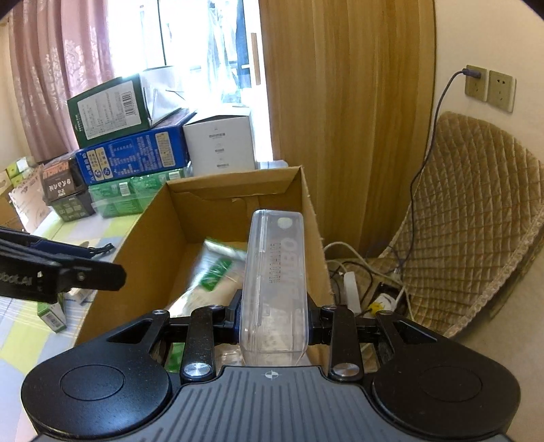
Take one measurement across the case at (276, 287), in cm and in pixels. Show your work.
Physical size ≈ 2.7 cm
Edge pixels: (243, 287), (306, 287)
Apparent size = 306 - 243 = 63 px
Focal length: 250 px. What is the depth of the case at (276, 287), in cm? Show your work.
Distance from the camera = focal length × physical size / apparent size = 250 × 2.7 / 63 = 10.7 cm
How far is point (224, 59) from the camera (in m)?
1.53
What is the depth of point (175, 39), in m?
1.25
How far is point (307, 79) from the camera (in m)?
0.54
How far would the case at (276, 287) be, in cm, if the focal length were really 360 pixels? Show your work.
Distance from the camera = focal length × physical size / apparent size = 360 × 2.7 / 63 = 15.4 cm
